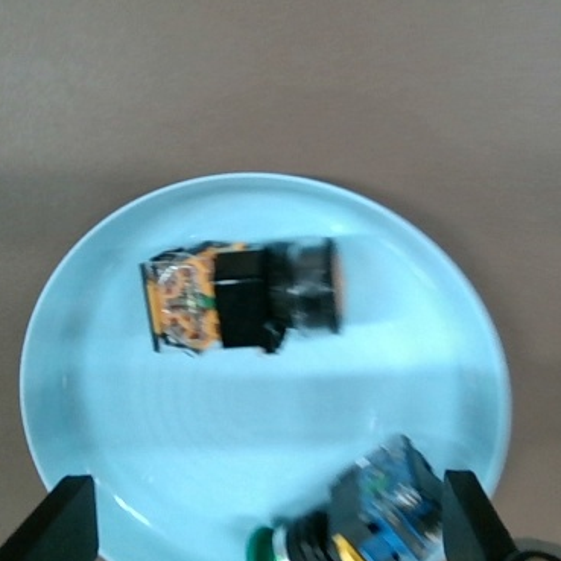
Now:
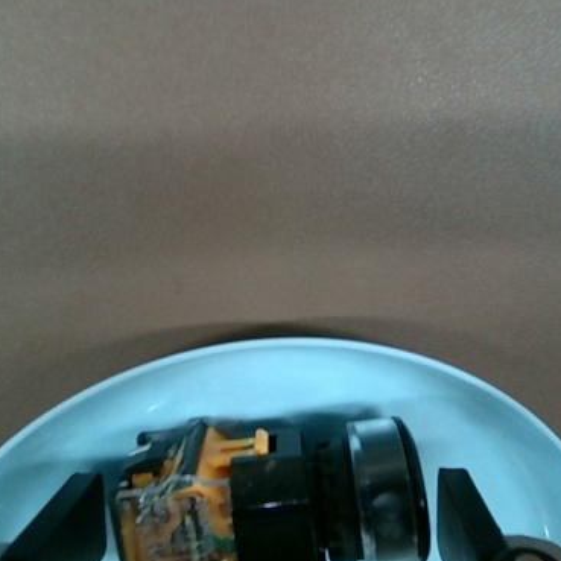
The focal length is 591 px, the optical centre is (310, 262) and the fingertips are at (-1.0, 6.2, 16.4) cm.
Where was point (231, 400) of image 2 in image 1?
[226, 227]
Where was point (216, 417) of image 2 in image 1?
[217, 241]
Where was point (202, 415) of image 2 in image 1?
[208, 240]
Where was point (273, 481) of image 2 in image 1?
[241, 265]
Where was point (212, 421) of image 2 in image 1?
[213, 242]
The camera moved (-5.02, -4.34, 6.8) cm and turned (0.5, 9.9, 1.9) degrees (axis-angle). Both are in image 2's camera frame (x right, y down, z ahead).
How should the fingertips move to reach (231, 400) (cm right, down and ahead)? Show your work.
Same point in image 1: (226, 227)
Lens distortion: small
Without the rotation = (226, 227) rotated by (-0.5, -9.9, -1.9) degrees = (117, 236)
Parallax in y = 236 - 400 = -164 px
Pixels from centre = 236 - 262 = -26 px
Depth = (focal length * move down - pixels from centre * move ahead) / parallax = (591 * (-4.34) - (-26) * 6.8) / (-164) = (-2564.94 - (-176.8)) / (-164) = -2388.14 / (-164) = 14.6 cm
Right of the camera = (x - centre x) * depth / focal length = (231 - 310) * 14.6 / 591 = -2.0 cm
Down from the camera = (y - centre y) * depth / focal length = (400 - 262) * 14.6 / 591 = 3.4 cm
From the fingertips = (right, down, depth) - fingertips = (-2.0, 3.4, 14.6) - (-1.0, 6.2, 16.4) = (-1.0, -2.8, -1.8) cm
Is that point where the fingertips would close? no
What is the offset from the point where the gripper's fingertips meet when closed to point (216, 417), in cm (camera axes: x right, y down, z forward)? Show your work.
Same point in image 1: (217, 241)
Lens distortion: small
Without the rotation = (217, 241) rotated by (-0.5, -9.9, -1.9) degrees = (108, 250)
Parallax in y = 250 - 417 = -167 px
Pixels from centre = 250 - 262 = -12 px
Depth = (focal length * move down - pixels from centre * move ahead) / parallax = (591 * (-4.34) - (-12) * 6.8) / (-167) = (-2564.94 - (-81.6)) / (-167) = -2483.34 / (-167) = 14.9 cm
Right of the camera = (x - centre x) * depth / focal length = (216 - 310) * 14.9 / 591 = -2.4 cm
Down from the camera = (y - centre y) * depth / focal length = (417 - 262) * 14.9 / 591 = 3.9 cm
From the fingertips = (right, down, depth) - fingertips = (-2.4, 3.9, 14.9) - (-1.0, 6.2, 16.4) = (-1.4, -2.3, -1.5) cm
Is that point where the fingertips would close? no
